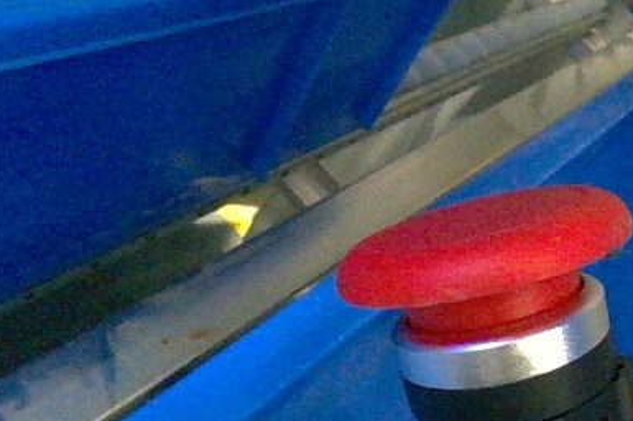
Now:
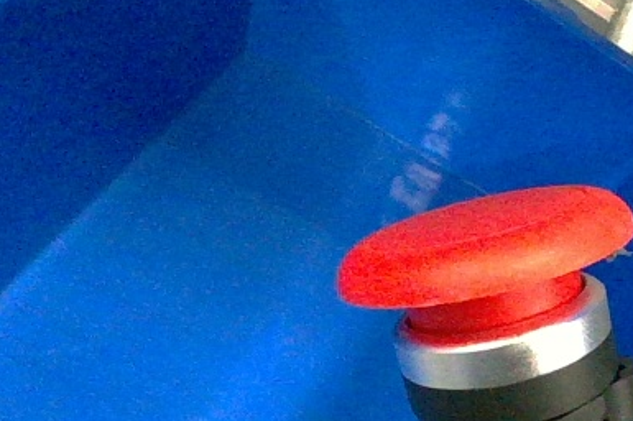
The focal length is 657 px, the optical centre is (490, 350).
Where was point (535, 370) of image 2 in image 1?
moved
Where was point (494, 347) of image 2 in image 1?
moved
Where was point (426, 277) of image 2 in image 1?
moved
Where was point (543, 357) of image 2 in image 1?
moved
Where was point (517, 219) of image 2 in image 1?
moved
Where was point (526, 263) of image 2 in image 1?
moved
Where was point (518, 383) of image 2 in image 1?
moved
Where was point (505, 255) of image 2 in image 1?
moved
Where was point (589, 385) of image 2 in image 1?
moved
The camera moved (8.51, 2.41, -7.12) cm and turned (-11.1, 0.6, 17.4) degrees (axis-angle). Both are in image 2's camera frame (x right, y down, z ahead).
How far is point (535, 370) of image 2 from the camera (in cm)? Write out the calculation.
In image 1: it moved, so can't triangulate
Depth by eye ≈ 7.6 cm
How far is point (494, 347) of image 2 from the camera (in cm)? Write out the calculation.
In image 1: it moved, so can't triangulate
Depth by eye ≈ 7.5 cm
